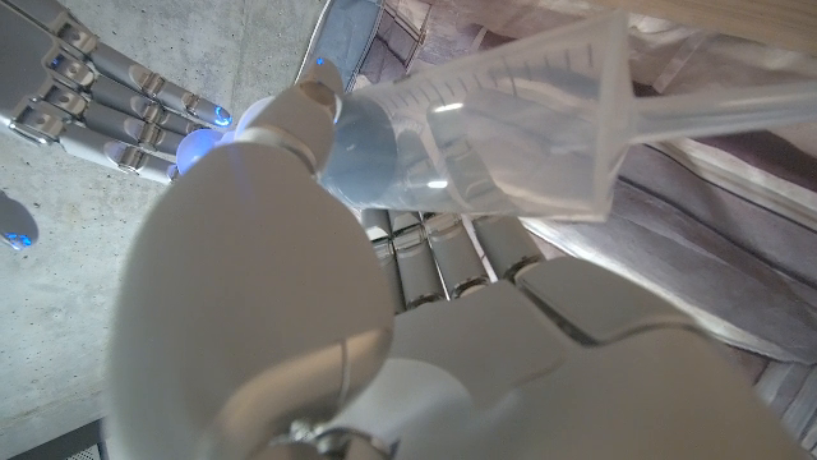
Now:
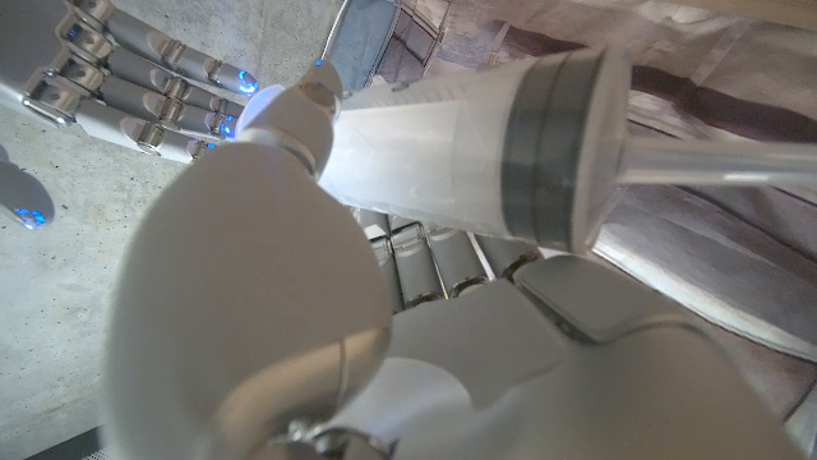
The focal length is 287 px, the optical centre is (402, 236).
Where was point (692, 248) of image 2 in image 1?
[653, 248]
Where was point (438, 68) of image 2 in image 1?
[420, 69]
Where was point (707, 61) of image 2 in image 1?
[668, 70]
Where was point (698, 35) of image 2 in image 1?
[661, 44]
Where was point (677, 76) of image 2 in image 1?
[641, 83]
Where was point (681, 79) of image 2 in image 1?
[646, 86]
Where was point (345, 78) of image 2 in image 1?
hidden
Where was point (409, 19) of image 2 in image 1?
[391, 20]
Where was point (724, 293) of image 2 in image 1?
[681, 290]
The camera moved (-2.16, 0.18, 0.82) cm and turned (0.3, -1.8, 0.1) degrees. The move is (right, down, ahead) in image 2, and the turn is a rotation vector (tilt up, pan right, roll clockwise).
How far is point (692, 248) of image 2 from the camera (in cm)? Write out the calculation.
Match in image 1: (653, 248)
Lens distortion: small
With the camera's turn undone = (653, 248) rotated by (-0.3, 1.8, -0.1) degrees = (669, 249)
Parallax in x = 669 - 692 = -23 px
Pixels from centre = 669 - 402 = 267 px
Depth = (focal length * move right - pixels from centre * move ahead) / parallax = (287 * (-2.16) - 267 * 0.82) / (-23) = (-619.92 - 218.94) / (-23) = -838.86 / (-23) = 36.5 cm
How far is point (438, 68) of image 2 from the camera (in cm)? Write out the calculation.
Match in image 1: (420, 69)
Lens distortion: small, but non-square pixels can throw off triangulation
Estimated depth ~ 64.3 cm
